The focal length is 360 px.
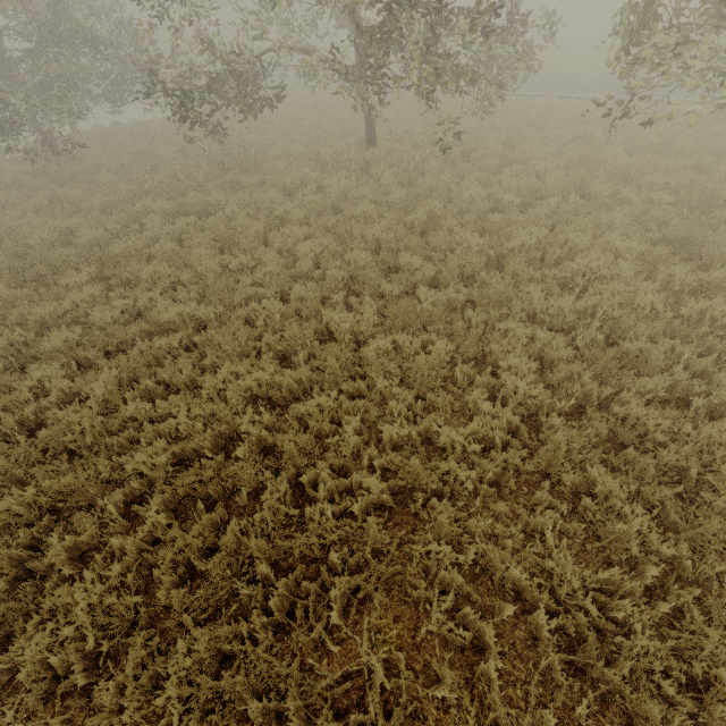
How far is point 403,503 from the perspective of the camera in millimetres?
4273

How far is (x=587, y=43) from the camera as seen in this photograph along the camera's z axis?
32.2 meters

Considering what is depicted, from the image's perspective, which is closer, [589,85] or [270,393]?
[270,393]

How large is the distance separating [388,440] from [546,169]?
32.0ft

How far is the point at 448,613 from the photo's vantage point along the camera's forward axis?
11.4 feet

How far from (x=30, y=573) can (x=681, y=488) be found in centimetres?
713

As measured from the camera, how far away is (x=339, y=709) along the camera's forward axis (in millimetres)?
3049

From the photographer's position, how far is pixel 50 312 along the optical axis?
737cm

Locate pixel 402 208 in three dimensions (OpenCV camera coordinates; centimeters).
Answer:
(109, -431, 1009)

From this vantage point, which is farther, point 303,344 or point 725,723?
point 303,344

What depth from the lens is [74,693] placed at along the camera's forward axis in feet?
10.8

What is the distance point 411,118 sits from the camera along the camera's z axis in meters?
16.8

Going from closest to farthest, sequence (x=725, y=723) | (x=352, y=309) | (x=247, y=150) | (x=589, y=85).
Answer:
1. (x=725, y=723)
2. (x=352, y=309)
3. (x=247, y=150)
4. (x=589, y=85)

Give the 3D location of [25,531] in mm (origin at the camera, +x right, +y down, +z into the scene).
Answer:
(-3853, 1923, 4145)

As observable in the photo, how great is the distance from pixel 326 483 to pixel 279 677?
1784mm

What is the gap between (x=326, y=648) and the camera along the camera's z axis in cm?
336

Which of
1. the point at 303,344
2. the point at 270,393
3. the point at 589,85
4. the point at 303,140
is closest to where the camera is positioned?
the point at 270,393

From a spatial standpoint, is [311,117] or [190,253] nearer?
[190,253]

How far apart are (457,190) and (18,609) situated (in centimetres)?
1165

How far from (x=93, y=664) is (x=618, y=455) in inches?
231

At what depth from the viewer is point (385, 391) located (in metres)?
5.27

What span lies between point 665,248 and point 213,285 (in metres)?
8.40

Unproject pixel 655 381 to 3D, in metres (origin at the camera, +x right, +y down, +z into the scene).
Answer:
(3.92, 0.25, 4.88)
